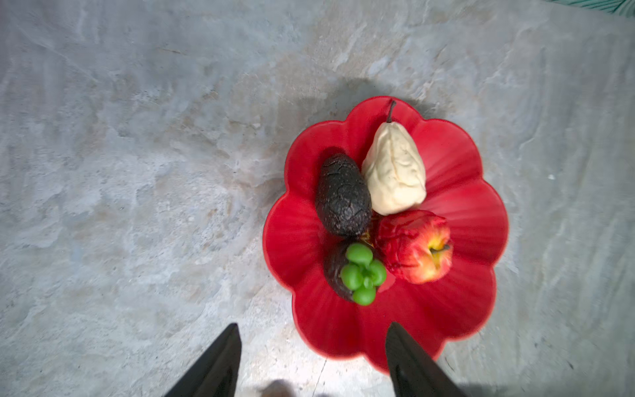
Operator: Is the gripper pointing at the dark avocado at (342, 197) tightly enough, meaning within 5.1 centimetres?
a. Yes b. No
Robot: a.
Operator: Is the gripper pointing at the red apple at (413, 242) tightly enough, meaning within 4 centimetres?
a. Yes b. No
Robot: b.
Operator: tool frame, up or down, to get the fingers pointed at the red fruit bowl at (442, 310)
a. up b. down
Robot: b.
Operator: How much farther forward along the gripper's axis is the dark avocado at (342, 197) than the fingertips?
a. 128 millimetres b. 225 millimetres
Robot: a.
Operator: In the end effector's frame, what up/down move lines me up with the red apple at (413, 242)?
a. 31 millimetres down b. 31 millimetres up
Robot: a.
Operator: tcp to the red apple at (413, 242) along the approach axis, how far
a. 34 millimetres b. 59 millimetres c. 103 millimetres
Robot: c.
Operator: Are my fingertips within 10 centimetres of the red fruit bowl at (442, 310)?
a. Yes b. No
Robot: b.
